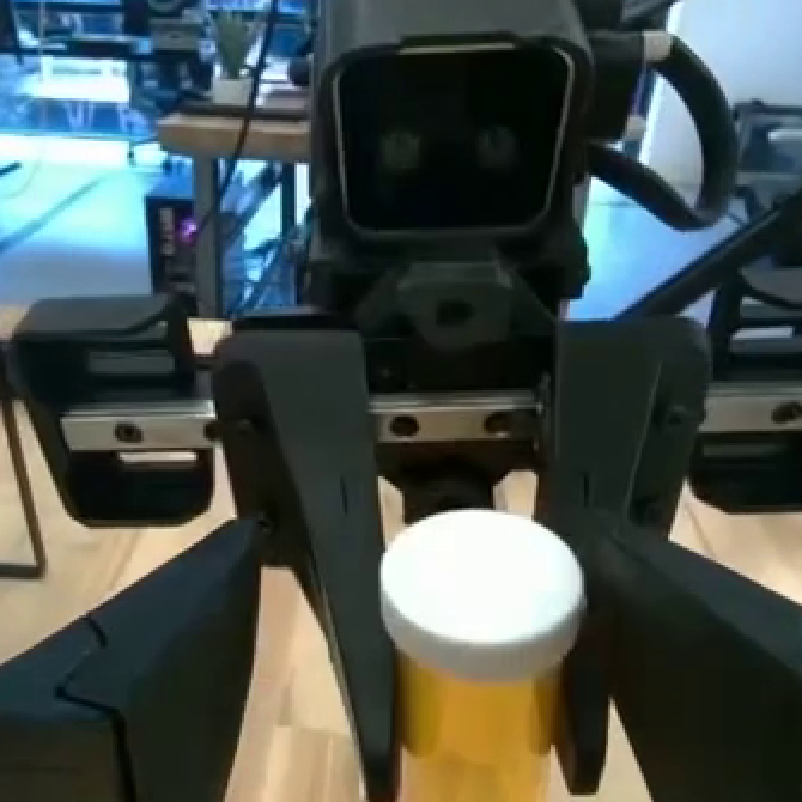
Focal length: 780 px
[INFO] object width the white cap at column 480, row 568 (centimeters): 2.4
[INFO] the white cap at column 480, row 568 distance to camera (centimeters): 9.6
